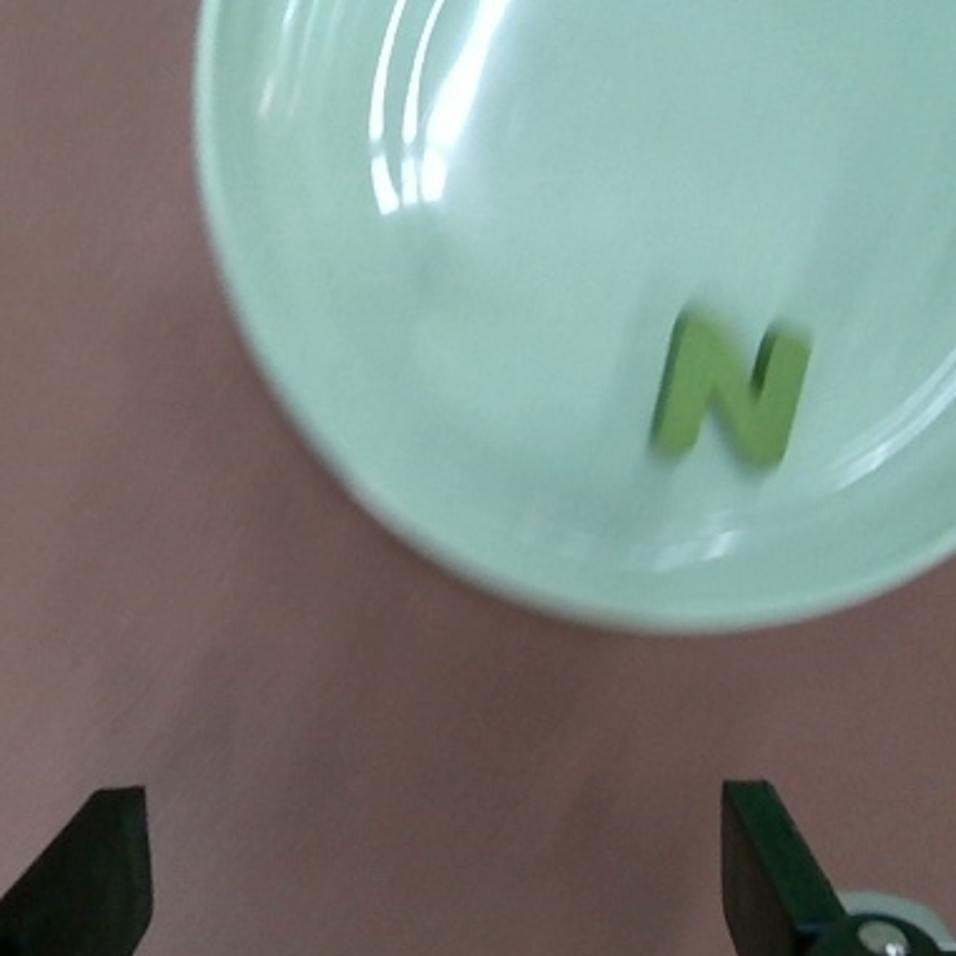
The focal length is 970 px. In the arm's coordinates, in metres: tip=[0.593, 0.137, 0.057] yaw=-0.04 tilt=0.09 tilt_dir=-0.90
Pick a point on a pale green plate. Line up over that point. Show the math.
Pale green plate: at (540, 99)
Going straight down, the gripper lands at: (433, 653)
Error right in the picture ≈ 0.025 m
Error up in the picture ≈ 0.123 m
Picture right, in the arm's axes = (cos(yaw), sin(yaw)) = (cos(-0.04), sin(-0.04)) = (0.999, -0.040)
Picture up, in the arm's axes = (-sin(yaw), cos(yaw)) = (0.040, 0.999)
Move = error right * picture right + error up * picture up = 0.025 * (0.999, -0.040) + 0.123 * (0.040, 0.999) = (0.030, 0.122) m
Target = tip + move = (0.593, 0.137) + (0.030, 0.122) = (0.623, 0.259) m
Length of the move = sqrt(0.030^2 + 0.122^2) = 0.126 m
Already lined up (within 0.02 m)? 0.126 >= 0.02, so no
